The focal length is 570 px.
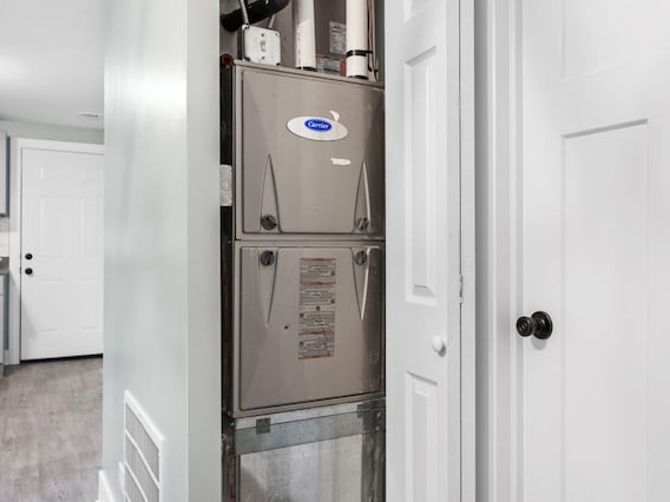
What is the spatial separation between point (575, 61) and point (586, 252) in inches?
14.4

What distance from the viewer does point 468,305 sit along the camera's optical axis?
1.25 m

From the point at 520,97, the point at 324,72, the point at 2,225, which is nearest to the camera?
the point at 520,97

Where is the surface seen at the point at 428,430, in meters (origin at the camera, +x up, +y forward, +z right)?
(-0.44, 1.39, 0.23)

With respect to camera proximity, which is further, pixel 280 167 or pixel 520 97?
pixel 280 167

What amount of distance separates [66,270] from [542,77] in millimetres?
6084

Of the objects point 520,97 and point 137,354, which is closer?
point 520,97

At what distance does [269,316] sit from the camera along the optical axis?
167cm

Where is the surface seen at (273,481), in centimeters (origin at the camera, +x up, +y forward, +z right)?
(-67, 168, -18)

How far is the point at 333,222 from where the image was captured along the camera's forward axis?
1755 mm

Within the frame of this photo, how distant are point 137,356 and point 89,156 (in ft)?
16.4

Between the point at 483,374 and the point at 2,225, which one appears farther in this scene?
the point at 2,225

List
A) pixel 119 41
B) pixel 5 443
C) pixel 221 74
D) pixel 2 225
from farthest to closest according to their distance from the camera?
pixel 2 225, pixel 5 443, pixel 119 41, pixel 221 74

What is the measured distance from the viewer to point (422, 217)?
1.40 metres

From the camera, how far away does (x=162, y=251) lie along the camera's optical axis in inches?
67.3

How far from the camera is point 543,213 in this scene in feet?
3.80

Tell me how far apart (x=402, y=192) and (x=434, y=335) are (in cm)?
37

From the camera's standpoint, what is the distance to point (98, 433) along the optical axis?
3.78 m

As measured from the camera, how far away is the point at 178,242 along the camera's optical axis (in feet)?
5.05

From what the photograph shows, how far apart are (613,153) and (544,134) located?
0.16 metres

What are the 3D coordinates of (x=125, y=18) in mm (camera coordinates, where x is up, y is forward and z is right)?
(901, 2227, -809)

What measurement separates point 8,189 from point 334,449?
219 inches

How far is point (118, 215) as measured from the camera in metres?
2.37
